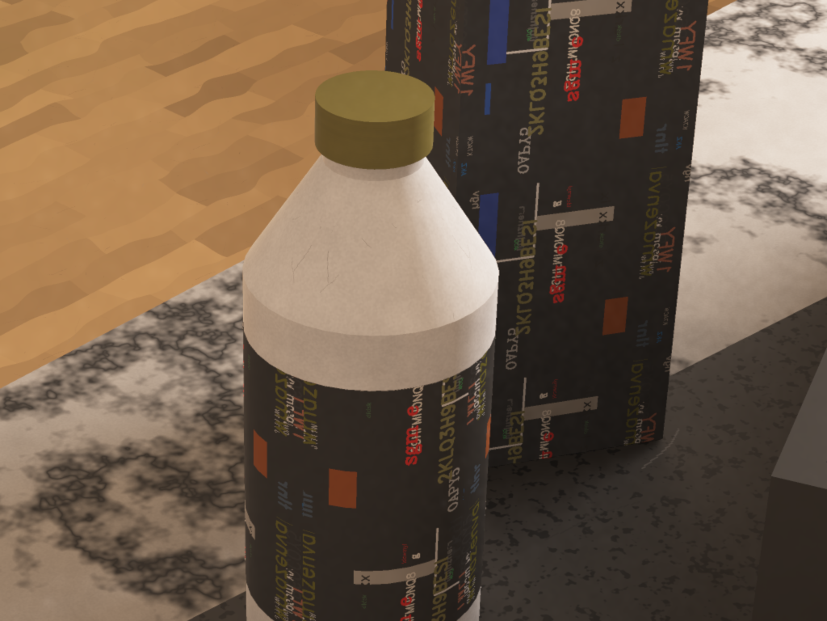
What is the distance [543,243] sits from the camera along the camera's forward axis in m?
0.67

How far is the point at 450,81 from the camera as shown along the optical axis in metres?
0.65

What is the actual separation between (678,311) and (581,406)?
102 millimetres

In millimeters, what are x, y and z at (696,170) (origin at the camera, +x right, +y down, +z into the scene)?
(112, -56, 894)

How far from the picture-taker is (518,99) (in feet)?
2.12

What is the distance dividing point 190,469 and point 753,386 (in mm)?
193

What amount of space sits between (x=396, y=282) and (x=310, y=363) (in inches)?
1.20

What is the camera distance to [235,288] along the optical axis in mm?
804

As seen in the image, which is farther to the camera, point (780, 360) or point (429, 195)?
point (780, 360)

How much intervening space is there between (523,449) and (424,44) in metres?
0.14

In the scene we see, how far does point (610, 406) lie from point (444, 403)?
14.6cm

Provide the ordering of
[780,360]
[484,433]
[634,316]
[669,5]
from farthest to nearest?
[780,360]
[634,316]
[669,5]
[484,433]

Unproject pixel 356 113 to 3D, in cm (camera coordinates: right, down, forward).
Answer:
(-1.4, -4.8, 55.5)

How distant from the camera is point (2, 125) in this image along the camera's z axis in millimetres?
2693

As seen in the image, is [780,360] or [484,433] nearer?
[484,433]

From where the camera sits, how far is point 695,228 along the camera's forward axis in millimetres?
853

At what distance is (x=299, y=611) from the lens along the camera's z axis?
61.1cm

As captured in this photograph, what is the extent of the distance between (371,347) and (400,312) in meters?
0.01

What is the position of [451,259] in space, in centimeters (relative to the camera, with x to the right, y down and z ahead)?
(0.9, -1.3, 57.0)

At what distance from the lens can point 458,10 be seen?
0.63 m

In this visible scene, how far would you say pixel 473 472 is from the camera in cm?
60.2

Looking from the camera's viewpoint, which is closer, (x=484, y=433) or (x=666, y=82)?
(x=484, y=433)

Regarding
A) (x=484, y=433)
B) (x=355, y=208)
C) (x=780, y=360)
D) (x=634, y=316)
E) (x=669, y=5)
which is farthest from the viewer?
(x=780, y=360)
